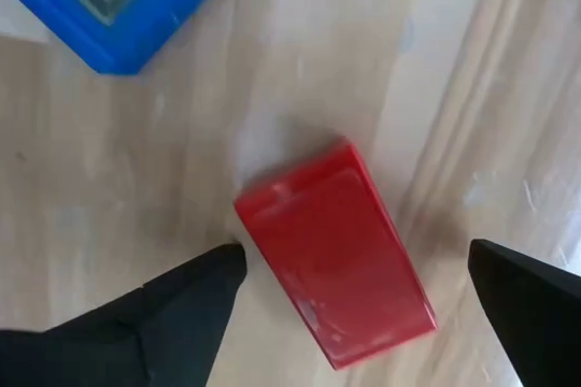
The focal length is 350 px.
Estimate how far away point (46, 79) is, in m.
0.09
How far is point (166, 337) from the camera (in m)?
0.07
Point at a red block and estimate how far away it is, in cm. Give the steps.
Location: (337, 258)
Edge pixels: (282, 284), (394, 230)
Size in the image = √((394 - 282)² + (284 - 230)²) = 124 px
Actual size ≈ 3.1 cm
Distance from the camera = focal length × actual size / size in the image = 350 × 3.1 / 124 = 8.8 cm
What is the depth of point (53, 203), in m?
0.10
